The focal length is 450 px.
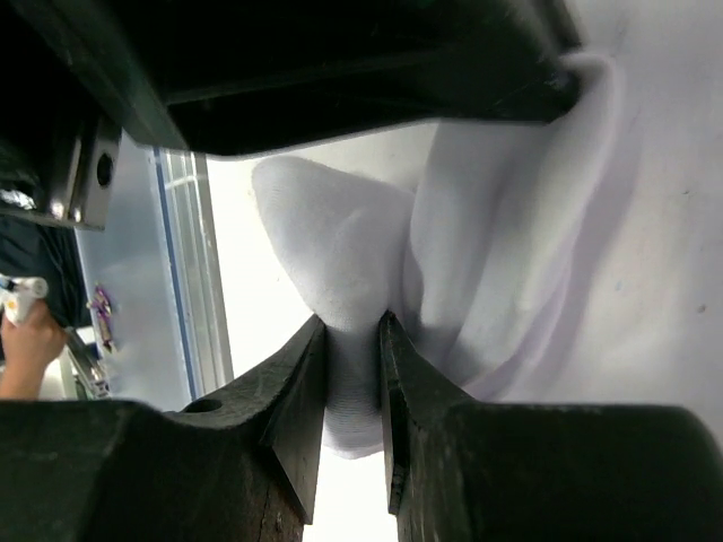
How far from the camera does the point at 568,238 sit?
4.22 inches

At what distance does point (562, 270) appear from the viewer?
0.367ft

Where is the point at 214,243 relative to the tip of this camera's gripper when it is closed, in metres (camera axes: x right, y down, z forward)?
(-0.096, -0.035, 0.139)

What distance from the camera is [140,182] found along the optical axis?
384 millimetres

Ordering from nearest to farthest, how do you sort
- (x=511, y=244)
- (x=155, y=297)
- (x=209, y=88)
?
(x=209, y=88)
(x=511, y=244)
(x=155, y=297)

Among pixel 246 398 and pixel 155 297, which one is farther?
pixel 155 297

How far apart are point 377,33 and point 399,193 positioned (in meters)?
0.073

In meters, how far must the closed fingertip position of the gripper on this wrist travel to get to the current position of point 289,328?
0.093

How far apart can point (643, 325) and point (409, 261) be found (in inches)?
2.58

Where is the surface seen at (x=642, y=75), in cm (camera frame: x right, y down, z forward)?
(5.9, -4.2, 9.5)

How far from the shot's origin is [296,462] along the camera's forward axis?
0.078 metres

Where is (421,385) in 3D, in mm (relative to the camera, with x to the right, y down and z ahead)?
(10, 23, 87)

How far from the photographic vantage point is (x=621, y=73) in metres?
0.098

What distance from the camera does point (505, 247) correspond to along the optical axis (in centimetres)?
12.2

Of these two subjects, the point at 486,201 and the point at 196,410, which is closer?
the point at 196,410

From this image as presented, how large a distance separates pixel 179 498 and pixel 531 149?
0.347 feet

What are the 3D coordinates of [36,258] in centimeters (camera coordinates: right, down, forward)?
(-75.1, -2.4, 98.8)

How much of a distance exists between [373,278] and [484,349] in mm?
38

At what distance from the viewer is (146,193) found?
1.236 feet

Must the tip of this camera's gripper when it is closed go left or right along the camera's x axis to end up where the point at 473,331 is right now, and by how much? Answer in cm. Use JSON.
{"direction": "right", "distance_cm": 3.6}

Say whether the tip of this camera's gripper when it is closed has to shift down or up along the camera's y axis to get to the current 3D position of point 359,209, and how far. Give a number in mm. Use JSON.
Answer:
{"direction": "up", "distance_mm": 36}

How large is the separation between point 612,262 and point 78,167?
11.2cm

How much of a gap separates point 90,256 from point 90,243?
2.6cm

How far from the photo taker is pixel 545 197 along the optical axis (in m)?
0.110

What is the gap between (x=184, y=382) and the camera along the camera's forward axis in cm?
38.0

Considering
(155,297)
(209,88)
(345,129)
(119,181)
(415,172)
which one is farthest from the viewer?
(119,181)

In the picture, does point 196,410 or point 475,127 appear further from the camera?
point 475,127
